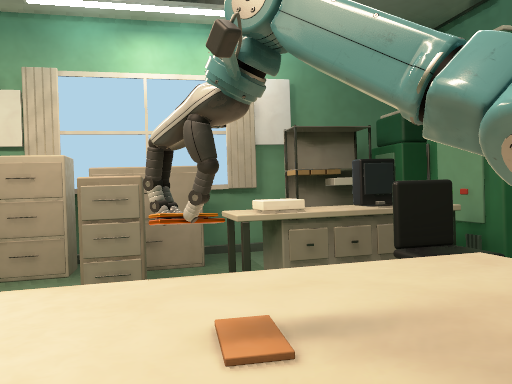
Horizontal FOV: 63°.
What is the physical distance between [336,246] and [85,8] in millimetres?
4646

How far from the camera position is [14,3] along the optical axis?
5267 mm

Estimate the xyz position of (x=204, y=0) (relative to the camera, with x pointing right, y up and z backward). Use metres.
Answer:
(-0.667, 2.480, -5.358)

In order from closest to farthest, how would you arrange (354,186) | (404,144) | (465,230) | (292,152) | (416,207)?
(416,207) < (354,186) < (465,230) < (404,144) < (292,152)

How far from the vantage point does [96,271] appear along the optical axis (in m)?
3.62

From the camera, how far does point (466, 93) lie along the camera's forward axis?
256 mm

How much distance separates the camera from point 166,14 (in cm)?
574.6

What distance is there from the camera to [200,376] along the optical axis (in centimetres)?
43.3

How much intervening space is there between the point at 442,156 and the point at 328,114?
8.329 feet

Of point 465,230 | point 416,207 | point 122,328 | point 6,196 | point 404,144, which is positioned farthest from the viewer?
point 404,144

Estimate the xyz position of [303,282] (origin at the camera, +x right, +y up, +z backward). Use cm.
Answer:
(9.6, -18.4, -84.0)

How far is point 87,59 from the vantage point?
573.7 cm

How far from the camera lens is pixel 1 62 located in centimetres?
548.4

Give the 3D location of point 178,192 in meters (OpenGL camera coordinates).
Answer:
(-0.933, -0.006, -4.983)

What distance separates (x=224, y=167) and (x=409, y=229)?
3.81 meters

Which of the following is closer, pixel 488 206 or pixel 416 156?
pixel 488 206

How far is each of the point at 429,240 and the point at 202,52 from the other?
4.58m

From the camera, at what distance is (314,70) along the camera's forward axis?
6.53 metres

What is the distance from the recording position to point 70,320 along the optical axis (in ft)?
2.10

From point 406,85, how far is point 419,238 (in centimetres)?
260.9

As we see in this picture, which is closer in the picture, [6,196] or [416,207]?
[416,207]

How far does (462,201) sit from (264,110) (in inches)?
125.36

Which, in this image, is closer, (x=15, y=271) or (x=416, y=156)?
(x=15, y=271)
